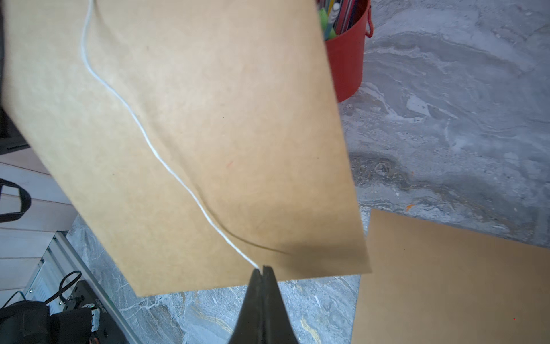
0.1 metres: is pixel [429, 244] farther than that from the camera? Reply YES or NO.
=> YES
